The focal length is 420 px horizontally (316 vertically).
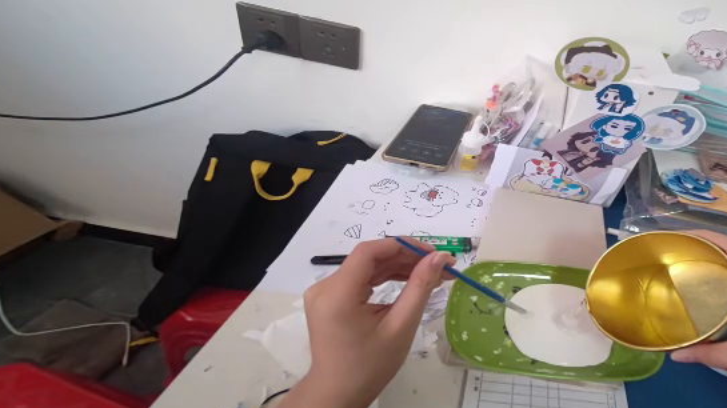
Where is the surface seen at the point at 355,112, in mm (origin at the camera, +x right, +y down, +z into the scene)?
(-15, -222, 796)

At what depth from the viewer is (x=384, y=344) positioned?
26.3 cm

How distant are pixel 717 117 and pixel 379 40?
0.552 m

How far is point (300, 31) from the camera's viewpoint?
25.24 inches

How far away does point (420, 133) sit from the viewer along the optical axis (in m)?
0.544

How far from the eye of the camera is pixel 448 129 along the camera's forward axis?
549mm

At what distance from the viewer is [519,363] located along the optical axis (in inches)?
12.47

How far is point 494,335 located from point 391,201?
8.97 inches

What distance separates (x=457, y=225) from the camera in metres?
0.469

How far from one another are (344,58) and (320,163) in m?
0.241

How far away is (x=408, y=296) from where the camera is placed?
10.36 inches

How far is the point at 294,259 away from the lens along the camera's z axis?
44.8 cm

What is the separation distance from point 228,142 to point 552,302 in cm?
66.6

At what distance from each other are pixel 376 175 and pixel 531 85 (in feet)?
0.845

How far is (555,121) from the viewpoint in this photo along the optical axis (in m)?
0.415

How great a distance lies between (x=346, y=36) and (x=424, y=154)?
0.283 meters

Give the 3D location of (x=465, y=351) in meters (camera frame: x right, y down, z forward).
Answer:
(0.075, 0.140, 0.321)

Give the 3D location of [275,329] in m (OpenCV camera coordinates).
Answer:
(-0.058, 0.124, 0.391)
